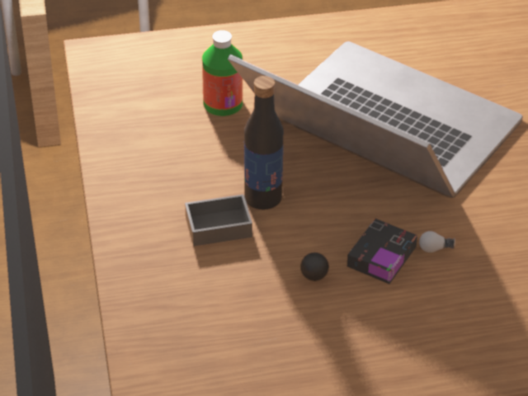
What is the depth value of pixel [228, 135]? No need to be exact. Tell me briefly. 236 cm, roughly.
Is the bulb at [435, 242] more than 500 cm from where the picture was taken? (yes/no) No.
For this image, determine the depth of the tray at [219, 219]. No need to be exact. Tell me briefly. Its depth is about 221 cm.
